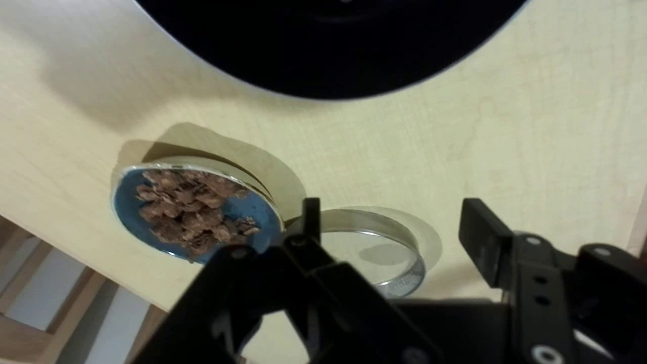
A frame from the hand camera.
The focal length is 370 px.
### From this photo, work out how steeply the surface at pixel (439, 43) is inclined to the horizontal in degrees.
88°

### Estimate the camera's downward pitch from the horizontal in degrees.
42°

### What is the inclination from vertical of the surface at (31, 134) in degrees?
90°

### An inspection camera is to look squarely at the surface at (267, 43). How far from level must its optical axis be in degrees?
1°

